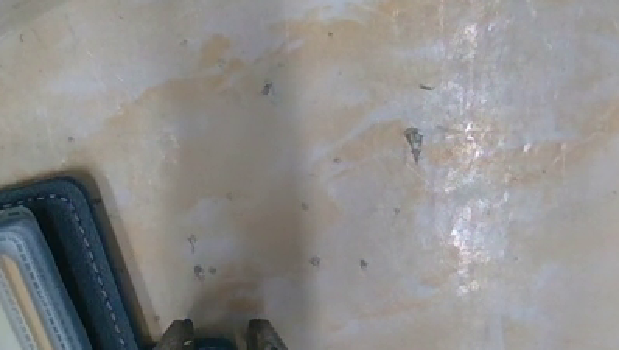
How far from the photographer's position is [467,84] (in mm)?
134

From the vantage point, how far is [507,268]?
14.5 centimetres

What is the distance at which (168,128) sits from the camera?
0.442 ft

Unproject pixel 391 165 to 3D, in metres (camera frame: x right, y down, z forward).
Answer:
(0.016, -0.002, 0.138)

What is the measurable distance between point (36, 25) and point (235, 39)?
3.9 centimetres

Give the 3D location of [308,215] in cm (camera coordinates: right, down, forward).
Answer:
(0.0, 0.9, 14.1)

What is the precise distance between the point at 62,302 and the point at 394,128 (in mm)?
76

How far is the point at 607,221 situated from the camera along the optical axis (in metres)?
0.142

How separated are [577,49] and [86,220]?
0.101 meters

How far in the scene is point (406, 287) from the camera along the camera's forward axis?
146mm

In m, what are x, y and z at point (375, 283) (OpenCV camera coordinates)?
(0.014, 0.024, 0.145)

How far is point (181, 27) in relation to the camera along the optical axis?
0.129 metres

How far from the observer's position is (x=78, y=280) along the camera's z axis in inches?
5.40

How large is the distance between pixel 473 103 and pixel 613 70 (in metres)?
0.026

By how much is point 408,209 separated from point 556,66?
38mm

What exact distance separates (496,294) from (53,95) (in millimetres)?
101

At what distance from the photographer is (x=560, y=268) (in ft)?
0.476

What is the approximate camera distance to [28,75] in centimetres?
13.1
